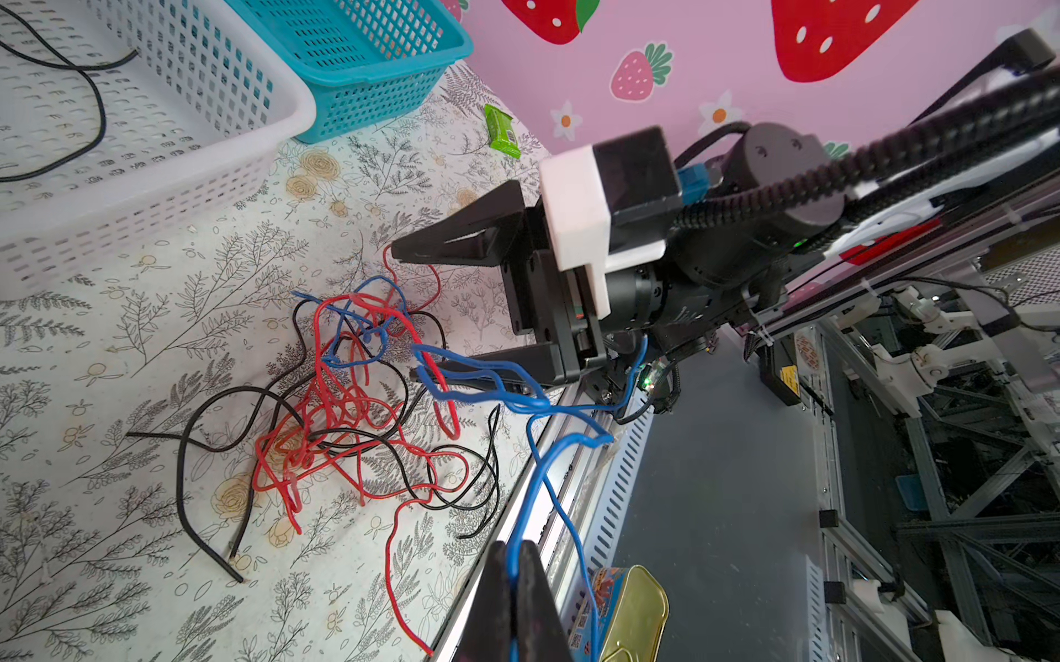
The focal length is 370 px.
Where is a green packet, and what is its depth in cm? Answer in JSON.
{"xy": [498, 120], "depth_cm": 57.9}
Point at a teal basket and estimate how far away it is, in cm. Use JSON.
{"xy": [344, 47], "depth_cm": 48.9}
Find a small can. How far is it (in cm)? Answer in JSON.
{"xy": [631, 596], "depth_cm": 34.0}
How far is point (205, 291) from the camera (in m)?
0.30
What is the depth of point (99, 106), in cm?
30.7
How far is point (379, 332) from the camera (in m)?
0.35
